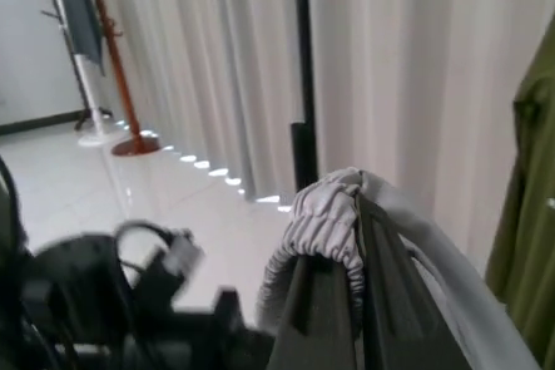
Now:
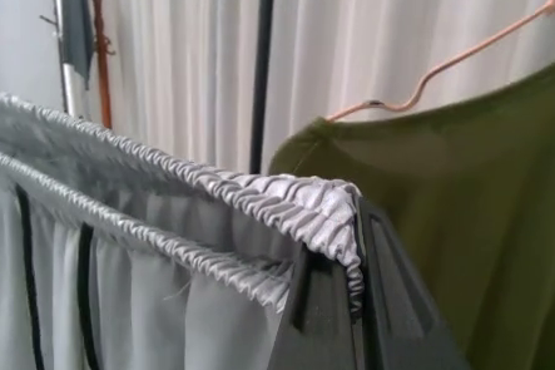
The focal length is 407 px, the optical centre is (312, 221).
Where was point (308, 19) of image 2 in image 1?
out of view
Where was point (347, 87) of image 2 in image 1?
[370, 19]
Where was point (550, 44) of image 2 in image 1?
out of view
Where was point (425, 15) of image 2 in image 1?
out of view
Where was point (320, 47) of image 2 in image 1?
out of view
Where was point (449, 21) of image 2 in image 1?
out of view
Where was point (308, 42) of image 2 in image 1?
out of view
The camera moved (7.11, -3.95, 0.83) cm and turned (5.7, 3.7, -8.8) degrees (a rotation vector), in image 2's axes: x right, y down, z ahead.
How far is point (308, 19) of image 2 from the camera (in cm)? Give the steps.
Match in image 1: out of view, so can't triangulate
Depth by eye ≈ 142.1 cm
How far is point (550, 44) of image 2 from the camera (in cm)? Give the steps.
Match in image 1: out of view, so can't triangulate
Depth by eye ≈ 89.1 cm
